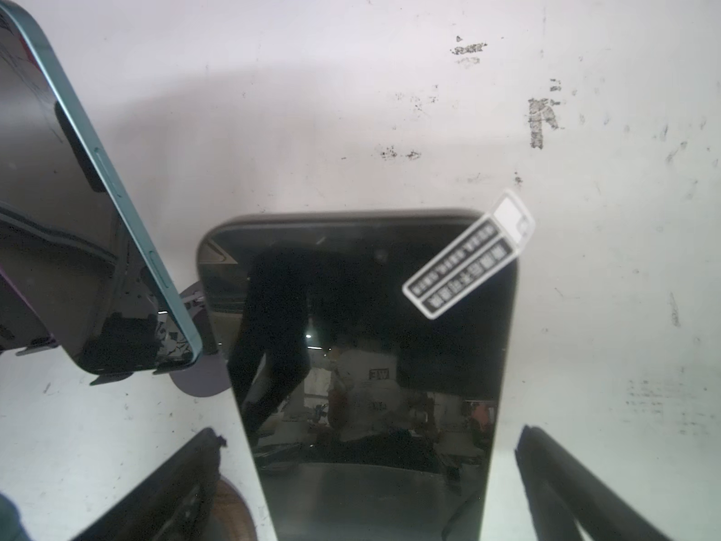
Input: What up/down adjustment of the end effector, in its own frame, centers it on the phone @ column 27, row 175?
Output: Up: 0.065 meters
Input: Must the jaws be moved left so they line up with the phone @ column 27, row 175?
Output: Yes
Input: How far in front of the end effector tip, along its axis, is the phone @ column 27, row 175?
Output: 0.058 meters
